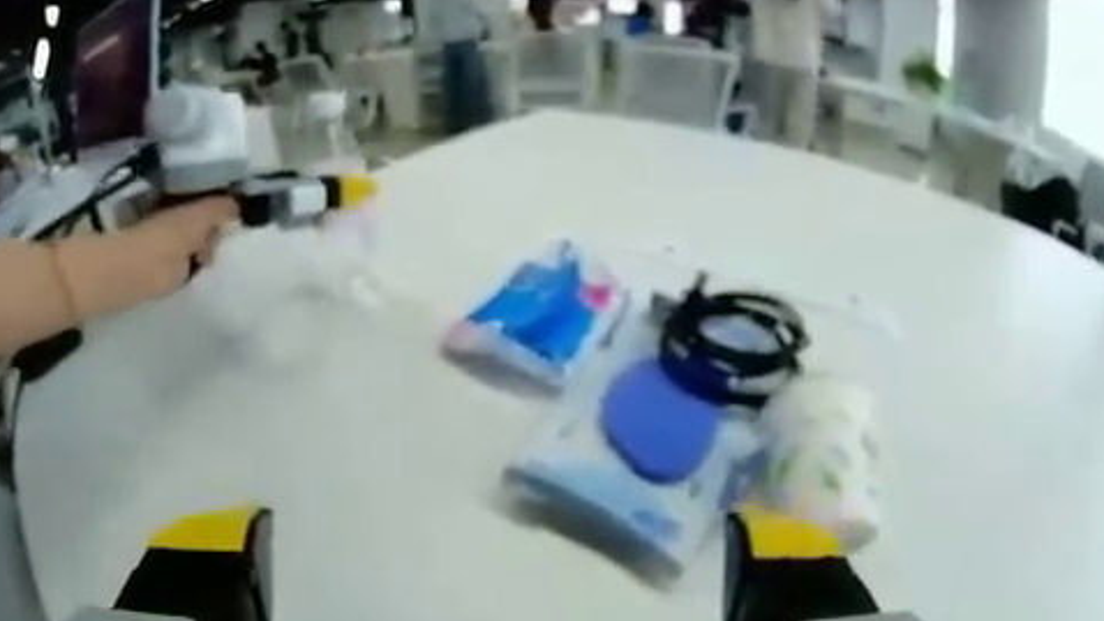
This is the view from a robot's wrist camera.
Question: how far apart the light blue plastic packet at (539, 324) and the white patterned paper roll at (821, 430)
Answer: Roughly 207 millimetres in a straight line.

